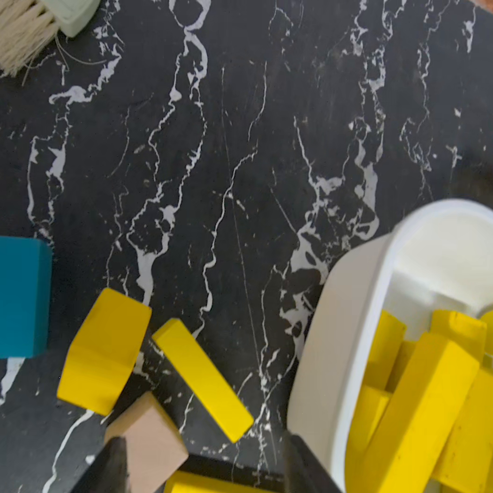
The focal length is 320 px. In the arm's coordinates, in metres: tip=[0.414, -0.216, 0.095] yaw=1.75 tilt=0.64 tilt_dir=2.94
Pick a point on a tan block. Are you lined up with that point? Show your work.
Tan block: pixel (155, 448)
Spot straight below the gripper: (168, 389)
Error right in the picture ≈ -0.010 m
Error up in the picture ≈ -0.017 m
Picture right, in the arm's axes = (cos(yaw), sin(yaw)) = (cos(1.75), sin(1.75)) = (-0.178, 0.984)
Picture up, in the arm's axes = (-sin(yaw), cos(yaw)) = (-0.984, -0.178)
Move = error right × picture right + error up × picture up = -0.010 × (-0.178, 0.984) + (-0.017) × (-0.984, -0.178) = (0.019, -0.007) m
Target = tip + move = (0.414, -0.216) + (0.019, -0.007) = (0.433, -0.223) m
Distance to move = √(0.019² + (-0.007)²) = 0.02025 m
Lined up (within 0.02 m)? 0.02025 ≥ 0.02, so no
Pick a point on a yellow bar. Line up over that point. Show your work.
Yellow bar: pixel (174, 338)
Spot straight below the gripper: (168, 389)
Error right in the picture ≈ -0.001 m
Error up in the picture ≈ 0.028 m
Picture right, in the arm's axes = (cos(yaw), sin(yaw)) = (cos(1.75), sin(1.75)) = (-0.178, 0.984)
Picture up, in the arm's axes = (-sin(yaw), cos(yaw)) = (-0.984, -0.178)
Move = error right × picture right + error up × picture up = -0.001 × (-0.178, 0.984) + 0.028 × (-0.984, -0.178) = (-0.027, -0.006) m
Target = tip + move = (0.414, -0.216) + (-0.027, -0.006) = (0.387, -0.222) m
Distance to move = √((-0.027)² + (-0.006)²) = 0.028 m
Lined up to begin with (within 0.02 m)? 0.028 ≥ 0.02, so no
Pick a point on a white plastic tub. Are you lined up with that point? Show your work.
White plastic tub: pixel (458, 261)
Spot straight below the gripper: (168, 389)
Error right in the picture ≈ 0.159 m
Error up in the picture ≈ 0.066 m
Picture right, in the arm's axes = (cos(yaw), sin(yaw)) = (cos(1.75), sin(1.75)) = (-0.178, 0.984)
Picture up, in the arm's axes = (-sin(yaw), cos(yaw)) = (-0.984, -0.178)
Move = error right × picture right + error up × picture up = 0.159 × (-0.178, 0.984) + 0.066 × (-0.984, -0.178) = (-0.093, 0.145) m
Target = tip + move = (0.414, -0.216) + (-0.093, 0.145) = (0.321, -0.071) m
Distance to move = √((-0.093)² + 0.145²) = 0.172 m
Lined up (within 0.02 m)? 0.172 ≥ 0.02, so no
